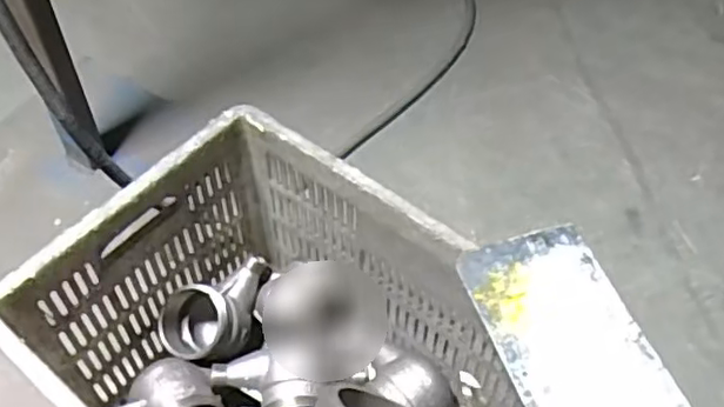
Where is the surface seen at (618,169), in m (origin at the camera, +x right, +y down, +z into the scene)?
(0.360, -0.047, 1.030)

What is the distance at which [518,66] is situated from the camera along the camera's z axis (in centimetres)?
113.9

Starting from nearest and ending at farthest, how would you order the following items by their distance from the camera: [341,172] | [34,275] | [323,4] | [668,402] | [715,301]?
[668,402] < [34,275] < [341,172] < [715,301] < [323,4]

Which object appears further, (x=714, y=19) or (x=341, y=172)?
(x=714, y=19)

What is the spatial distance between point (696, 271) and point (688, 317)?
7.2 cm

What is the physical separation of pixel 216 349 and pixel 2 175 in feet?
1.319

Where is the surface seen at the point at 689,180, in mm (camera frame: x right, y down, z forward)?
(458, -32, 1026)

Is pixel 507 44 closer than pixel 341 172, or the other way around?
pixel 341 172

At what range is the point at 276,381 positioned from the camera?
76.4 cm

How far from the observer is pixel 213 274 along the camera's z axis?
2.772 ft

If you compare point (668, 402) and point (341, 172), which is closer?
point (668, 402)

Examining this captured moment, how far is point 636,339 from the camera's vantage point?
1.919 feet

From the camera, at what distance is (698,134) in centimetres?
108.9

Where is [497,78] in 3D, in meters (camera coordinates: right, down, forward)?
(0.208, -0.192, 1.125)

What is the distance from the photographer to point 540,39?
116.0 centimetres

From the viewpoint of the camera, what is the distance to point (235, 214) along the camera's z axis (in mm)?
817

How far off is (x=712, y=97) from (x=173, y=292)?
33.83 inches

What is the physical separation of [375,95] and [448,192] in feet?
0.648

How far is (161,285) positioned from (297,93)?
1.368ft

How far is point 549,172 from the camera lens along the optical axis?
1.015m

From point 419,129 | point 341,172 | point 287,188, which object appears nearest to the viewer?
point 341,172

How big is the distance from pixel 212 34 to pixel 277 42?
0.345ft

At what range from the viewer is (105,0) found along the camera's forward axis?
114.9 cm
